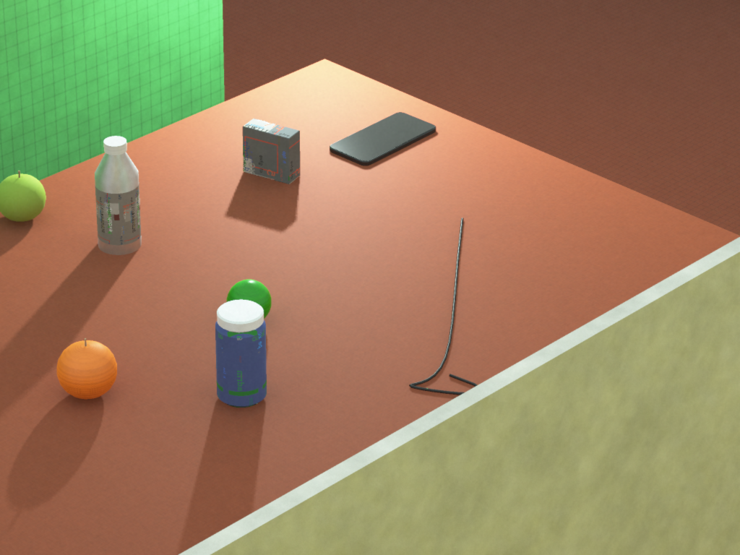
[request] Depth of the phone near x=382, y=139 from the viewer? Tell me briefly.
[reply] About 375 cm from the camera.
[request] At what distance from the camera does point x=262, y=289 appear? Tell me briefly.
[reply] 329 cm.
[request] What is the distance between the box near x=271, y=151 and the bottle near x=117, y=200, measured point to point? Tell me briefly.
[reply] Roughly 29 cm in a straight line.
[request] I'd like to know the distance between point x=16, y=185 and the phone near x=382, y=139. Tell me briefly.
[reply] Somewhere around 55 cm.
